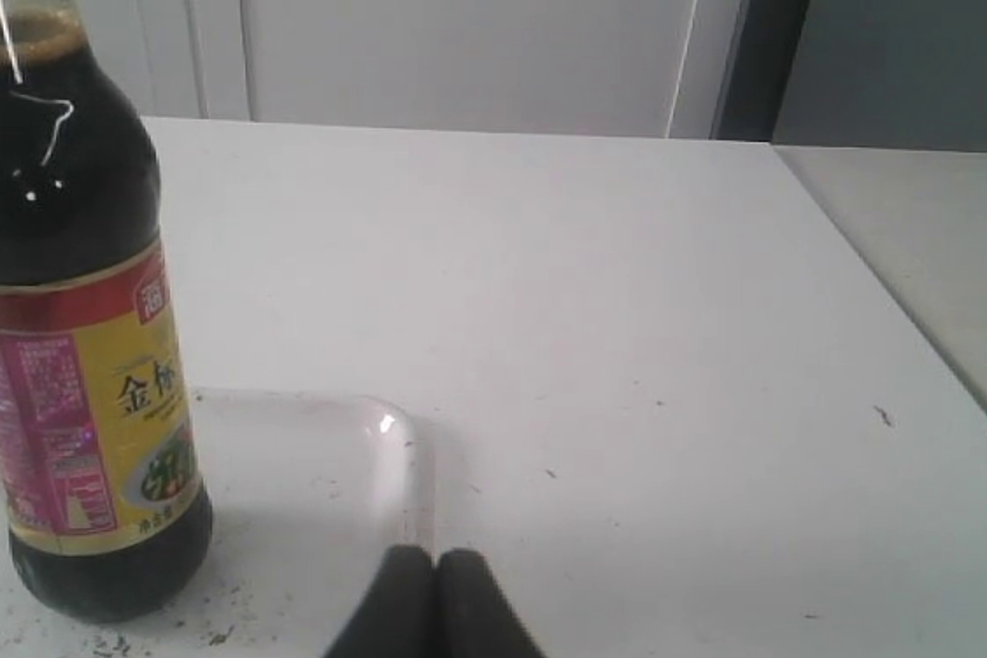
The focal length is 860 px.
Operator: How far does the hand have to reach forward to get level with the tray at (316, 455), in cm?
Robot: Around 23.7 cm to go.
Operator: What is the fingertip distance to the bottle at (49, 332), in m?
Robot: That's about 0.156 m.
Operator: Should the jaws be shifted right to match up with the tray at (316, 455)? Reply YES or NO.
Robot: NO
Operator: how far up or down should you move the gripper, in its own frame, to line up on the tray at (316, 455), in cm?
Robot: You'd move 8.7 cm down.
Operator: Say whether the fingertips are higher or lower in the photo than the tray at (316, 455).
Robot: In the photo, the fingertips appear lower than the tray at (316, 455).
